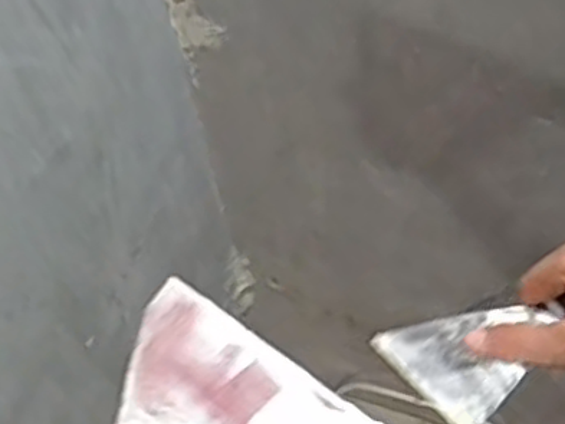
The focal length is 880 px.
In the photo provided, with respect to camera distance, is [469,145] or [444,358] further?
[469,145]

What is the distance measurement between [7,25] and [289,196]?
44.2cm

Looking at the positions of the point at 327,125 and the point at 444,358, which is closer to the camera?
the point at 444,358

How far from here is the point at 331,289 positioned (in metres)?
1.14

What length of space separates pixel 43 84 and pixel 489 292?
0.55 m

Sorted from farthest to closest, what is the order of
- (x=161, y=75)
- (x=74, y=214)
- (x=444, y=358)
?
(x=161, y=75) → (x=74, y=214) → (x=444, y=358)

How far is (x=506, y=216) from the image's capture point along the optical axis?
86.0 centimetres

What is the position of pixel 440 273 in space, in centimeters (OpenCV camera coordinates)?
(18.0, 7.0, 99.2)

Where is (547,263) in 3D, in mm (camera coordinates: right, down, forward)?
(138, 27, 452)

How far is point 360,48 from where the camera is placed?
74.2cm

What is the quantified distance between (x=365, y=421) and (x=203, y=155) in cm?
66.4

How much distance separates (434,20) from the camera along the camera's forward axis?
2.254 feet

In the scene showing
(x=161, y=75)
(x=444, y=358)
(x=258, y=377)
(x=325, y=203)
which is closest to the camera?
(x=258, y=377)

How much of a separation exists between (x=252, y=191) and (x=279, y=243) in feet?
0.33

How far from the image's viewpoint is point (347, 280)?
43.33 inches

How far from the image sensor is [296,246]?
107.1 cm

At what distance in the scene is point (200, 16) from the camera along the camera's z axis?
78.7 centimetres

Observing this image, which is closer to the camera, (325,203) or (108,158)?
(108,158)

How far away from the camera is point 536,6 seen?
640 mm

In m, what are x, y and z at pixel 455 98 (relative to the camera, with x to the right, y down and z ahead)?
(0.145, -0.094, 0.749)

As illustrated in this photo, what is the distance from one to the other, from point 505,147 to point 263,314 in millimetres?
556

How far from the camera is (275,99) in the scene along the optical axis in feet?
2.76
